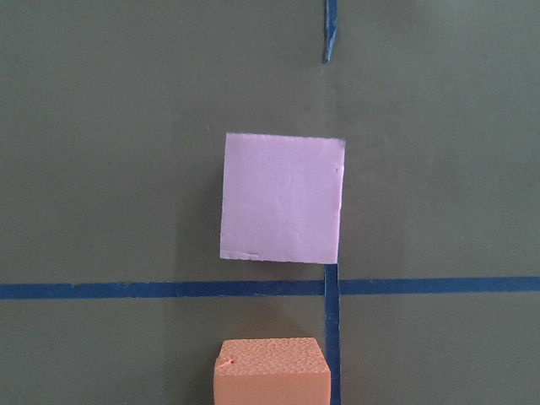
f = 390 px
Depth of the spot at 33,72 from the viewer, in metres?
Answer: The camera is separated from the spot at 33,72 by 0.254 metres.
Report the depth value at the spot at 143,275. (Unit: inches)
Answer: The distance between the lens and the spot at 143,275 is 9.9 inches.
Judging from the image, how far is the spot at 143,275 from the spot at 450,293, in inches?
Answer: distance from the spot at 143,275 to the spot at 450,293 is roughly 7.9 inches
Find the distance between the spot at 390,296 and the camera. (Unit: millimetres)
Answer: In camera coordinates, the spot at 390,296 has a depth of 256 millimetres.
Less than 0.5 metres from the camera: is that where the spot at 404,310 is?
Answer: Yes.
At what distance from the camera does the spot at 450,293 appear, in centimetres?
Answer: Relative to the camera, the spot at 450,293 sits at a depth of 25.7 centimetres.
